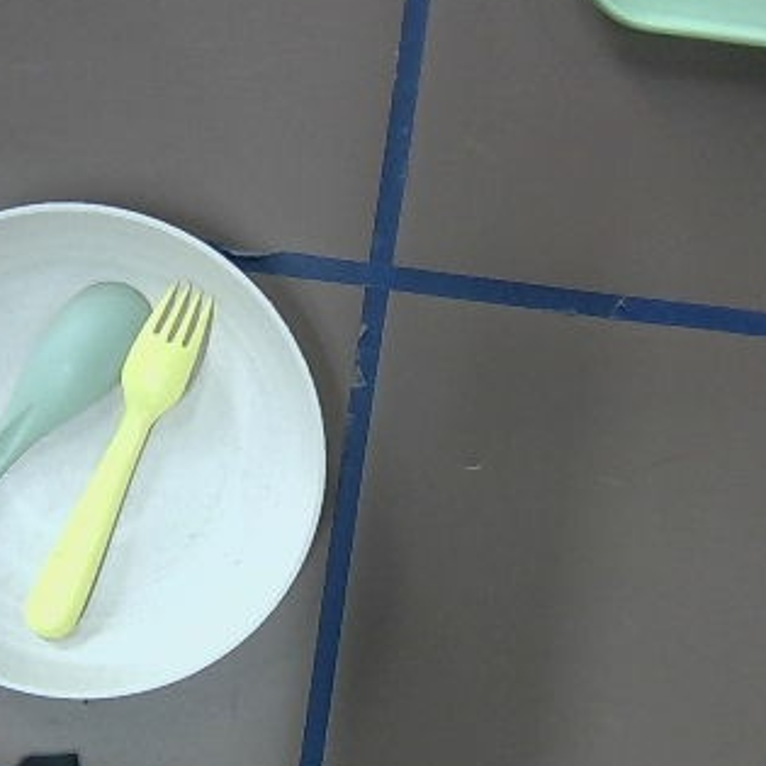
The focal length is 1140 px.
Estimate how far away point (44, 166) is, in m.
0.450
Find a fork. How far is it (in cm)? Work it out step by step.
Pixel: (115, 472)
Edge pixels: (36, 632), (196, 291)
Size in the image = sqrt((196 - 36)^2 + (632 - 291)^2) = 377 px
Physical size: about 15.5 cm
Distance = focal length * physical size / size in the image = 1140 * 15.5 / 377 = 46.9 cm
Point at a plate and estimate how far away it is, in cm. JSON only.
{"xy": [227, 497], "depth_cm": 47.4}
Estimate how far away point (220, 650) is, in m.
0.464
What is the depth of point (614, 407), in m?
0.470
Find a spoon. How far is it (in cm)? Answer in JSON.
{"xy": [18, 424], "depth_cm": 45.5}
